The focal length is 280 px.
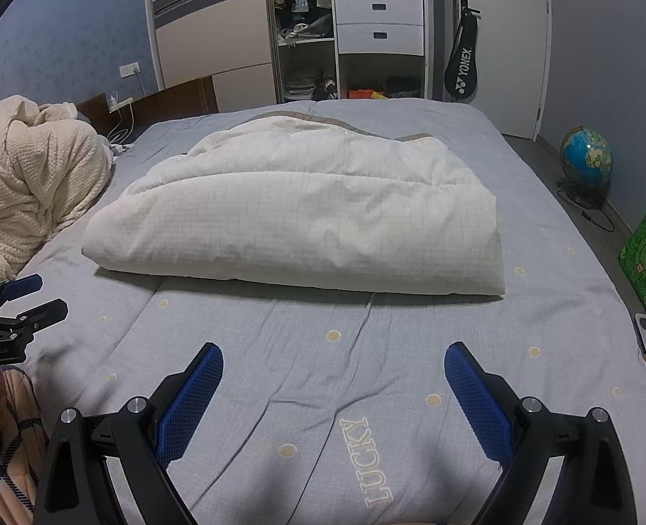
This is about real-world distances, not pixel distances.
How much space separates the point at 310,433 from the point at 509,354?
0.593ft

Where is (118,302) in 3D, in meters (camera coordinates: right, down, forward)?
(-0.282, 0.052, 0.309)

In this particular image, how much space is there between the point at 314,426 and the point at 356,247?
0.501 feet

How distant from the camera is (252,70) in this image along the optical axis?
4.447ft

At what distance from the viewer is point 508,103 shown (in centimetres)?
148.7

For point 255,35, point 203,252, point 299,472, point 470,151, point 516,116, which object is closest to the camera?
point 299,472

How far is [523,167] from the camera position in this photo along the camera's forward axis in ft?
1.558

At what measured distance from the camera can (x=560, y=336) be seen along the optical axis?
19.5 cm

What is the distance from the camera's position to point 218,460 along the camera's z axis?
16.5 centimetres

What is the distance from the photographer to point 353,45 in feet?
4.009

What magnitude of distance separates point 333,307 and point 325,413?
0.354 feet

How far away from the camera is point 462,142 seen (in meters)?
0.572

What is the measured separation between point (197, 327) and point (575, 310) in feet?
1.362

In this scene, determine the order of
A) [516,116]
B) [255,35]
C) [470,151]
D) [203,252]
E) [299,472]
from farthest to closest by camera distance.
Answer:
[516,116]
[255,35]
[470,151]
[203,252]
[299,472]

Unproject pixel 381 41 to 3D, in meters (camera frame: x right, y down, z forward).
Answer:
(0.300, -1.219, 1.166)

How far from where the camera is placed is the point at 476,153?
521 mm

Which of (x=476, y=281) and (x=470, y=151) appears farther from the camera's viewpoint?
(x=470, y=151)

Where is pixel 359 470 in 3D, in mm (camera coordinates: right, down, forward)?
(24, 146, 156)

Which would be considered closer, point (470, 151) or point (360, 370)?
point (360, 370)

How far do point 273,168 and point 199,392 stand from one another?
234 mm

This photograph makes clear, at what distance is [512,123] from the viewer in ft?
5.221

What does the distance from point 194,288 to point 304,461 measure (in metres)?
0.235

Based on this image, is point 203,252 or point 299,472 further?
point 203,252
